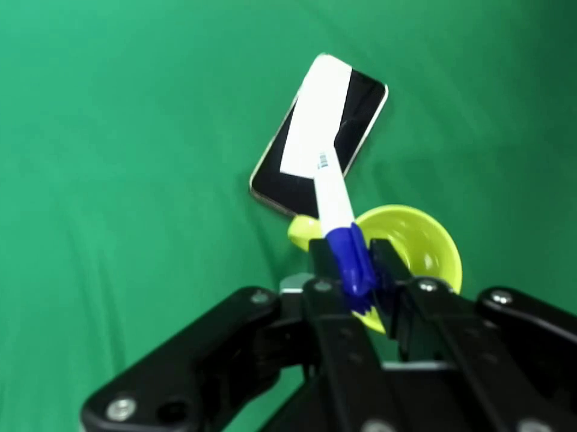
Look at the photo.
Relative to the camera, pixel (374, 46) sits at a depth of 0.421 m.
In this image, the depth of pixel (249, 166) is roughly 0.399 m.
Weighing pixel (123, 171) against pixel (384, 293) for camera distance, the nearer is pixel (384, 293).
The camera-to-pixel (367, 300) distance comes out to 0.154 m.
